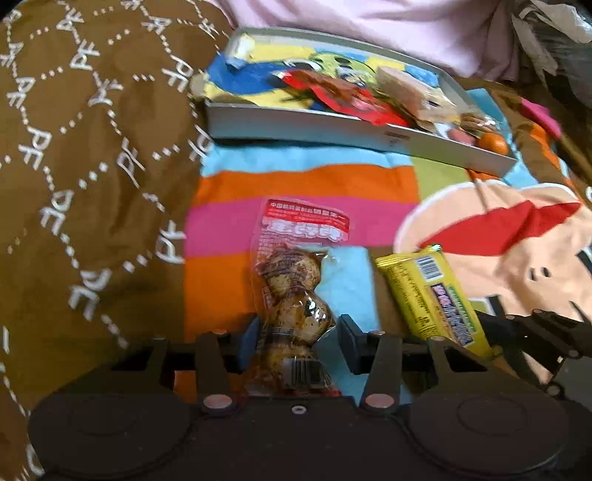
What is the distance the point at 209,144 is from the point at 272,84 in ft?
0.38

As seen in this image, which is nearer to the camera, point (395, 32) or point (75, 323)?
point (75, 323)

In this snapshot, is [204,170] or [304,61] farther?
[304,61]

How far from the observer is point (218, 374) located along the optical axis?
7.1 centimetres

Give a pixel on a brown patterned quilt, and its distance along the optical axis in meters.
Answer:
(92, 147), 0.139 meters

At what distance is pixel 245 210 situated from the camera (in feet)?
0.63

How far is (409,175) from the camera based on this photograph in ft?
0.80

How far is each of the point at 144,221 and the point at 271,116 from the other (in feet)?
0.43

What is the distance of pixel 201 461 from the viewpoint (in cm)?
4.0

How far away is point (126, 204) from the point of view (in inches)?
5.85

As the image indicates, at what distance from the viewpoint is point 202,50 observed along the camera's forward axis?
208mm

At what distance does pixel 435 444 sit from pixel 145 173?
0.707ft

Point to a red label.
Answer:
(307, 213)

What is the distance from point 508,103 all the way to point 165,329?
545mm

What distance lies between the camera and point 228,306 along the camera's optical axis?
0.16 meters

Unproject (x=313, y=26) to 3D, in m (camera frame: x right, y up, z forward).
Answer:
(0.023, 0.360, 0.325)

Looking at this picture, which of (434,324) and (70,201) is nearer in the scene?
(70,201)

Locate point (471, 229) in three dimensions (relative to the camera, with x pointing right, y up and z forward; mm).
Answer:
(176, 26, 242)

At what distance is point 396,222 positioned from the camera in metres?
0.23
